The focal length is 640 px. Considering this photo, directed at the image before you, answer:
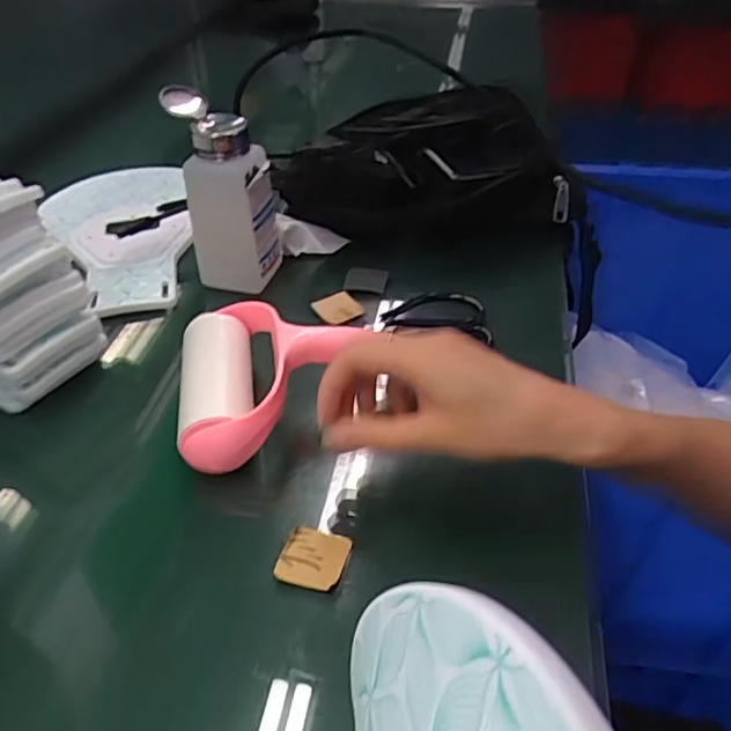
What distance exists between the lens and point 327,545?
1.106 ft

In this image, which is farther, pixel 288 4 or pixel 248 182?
pixel 288 4

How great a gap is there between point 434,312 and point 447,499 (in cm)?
15.7

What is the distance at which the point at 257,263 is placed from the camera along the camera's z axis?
19.88 inches

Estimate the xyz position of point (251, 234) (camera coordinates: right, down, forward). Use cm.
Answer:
(-8.6, -9.9, 48.3)

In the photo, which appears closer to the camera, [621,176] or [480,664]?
[480,664]

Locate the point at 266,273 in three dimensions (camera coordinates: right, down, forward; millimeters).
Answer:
(-79, -74, 514)

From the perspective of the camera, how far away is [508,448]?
30.5 centimetres

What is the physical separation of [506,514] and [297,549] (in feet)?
0.42

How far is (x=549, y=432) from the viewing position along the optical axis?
303 millimetres

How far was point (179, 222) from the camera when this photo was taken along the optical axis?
592 mm

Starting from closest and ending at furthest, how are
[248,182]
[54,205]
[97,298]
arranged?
[248,182] → [97,298] → [54,205]

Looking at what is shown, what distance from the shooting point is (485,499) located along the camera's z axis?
0.38m

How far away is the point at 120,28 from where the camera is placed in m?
1.32

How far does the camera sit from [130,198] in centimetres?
63.3

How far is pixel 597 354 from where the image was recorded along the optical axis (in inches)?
33.86

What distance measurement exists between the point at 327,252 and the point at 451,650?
1.485 feet

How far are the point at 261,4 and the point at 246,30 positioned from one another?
0.178 ft

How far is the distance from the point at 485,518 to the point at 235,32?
1.13 m

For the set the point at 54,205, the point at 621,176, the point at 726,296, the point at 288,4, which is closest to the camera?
the point at 54,205

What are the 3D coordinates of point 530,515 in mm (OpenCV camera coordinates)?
(98, 89, 381)

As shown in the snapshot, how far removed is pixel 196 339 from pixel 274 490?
0.355 feet

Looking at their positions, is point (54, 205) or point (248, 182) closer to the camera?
point (248, 182)
